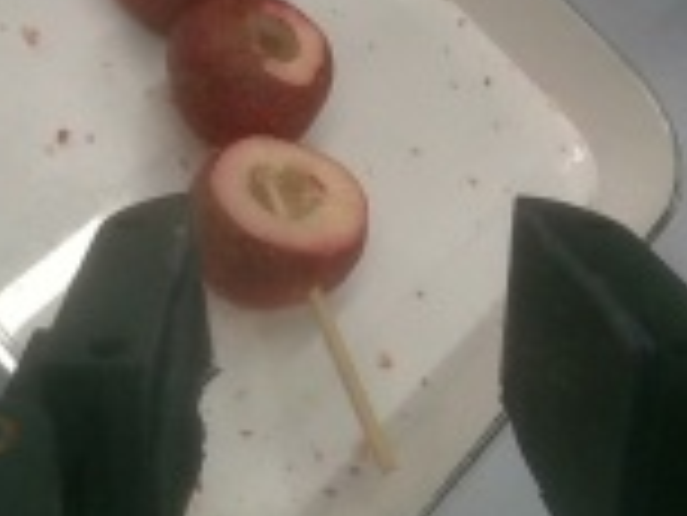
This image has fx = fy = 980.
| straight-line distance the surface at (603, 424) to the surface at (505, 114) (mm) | 149 |
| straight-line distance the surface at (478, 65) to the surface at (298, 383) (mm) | 94 |
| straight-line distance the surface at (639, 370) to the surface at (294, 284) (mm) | 88 |
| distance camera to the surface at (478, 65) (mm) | 224 |
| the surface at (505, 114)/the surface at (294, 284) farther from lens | surface at (505, 114) |
